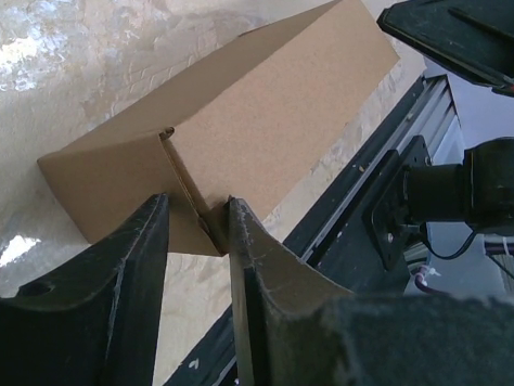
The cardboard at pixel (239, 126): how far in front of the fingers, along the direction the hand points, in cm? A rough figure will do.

3 cm along the approach axis.

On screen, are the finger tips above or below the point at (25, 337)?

The finger tips appear above the point at (25, 337) in the picture.

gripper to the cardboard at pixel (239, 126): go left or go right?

Right, no doubt.

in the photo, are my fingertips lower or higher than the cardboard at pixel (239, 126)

The fingertips are lower in the photo.

